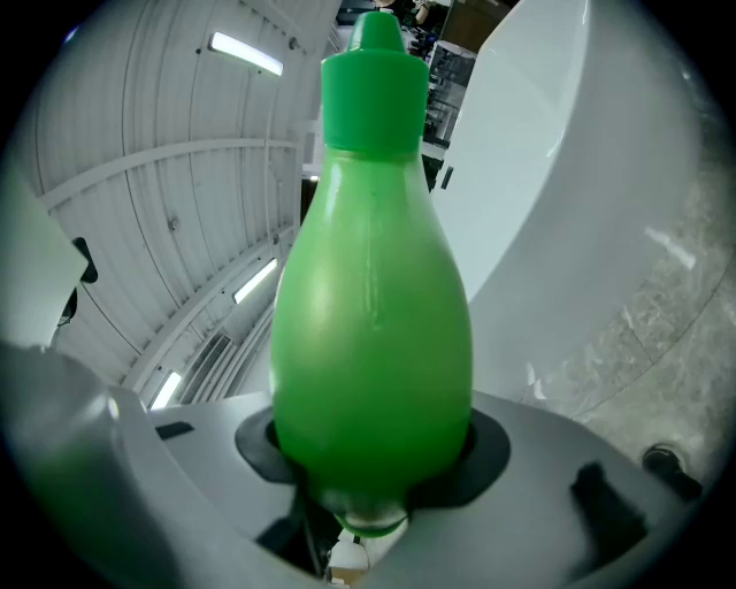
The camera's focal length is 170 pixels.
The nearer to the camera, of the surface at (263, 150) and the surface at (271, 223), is the surface at (263, 150).
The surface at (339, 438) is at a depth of 0.05 meters.
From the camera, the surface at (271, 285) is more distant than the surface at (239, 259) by 1.29 meters.
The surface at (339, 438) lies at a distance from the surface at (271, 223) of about 4.02 meters.
